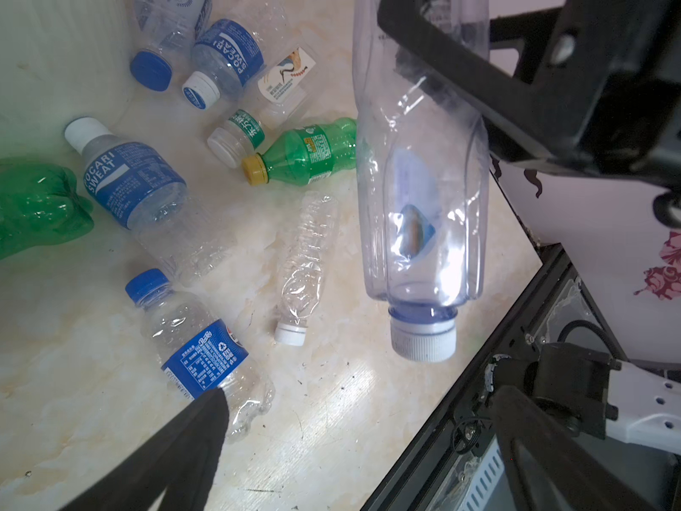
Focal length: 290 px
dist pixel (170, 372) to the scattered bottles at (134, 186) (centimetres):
14.6
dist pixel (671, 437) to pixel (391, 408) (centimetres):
25.9
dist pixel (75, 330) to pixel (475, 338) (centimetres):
46.9
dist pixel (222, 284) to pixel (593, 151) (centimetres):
31.6
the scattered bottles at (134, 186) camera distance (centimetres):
24.6
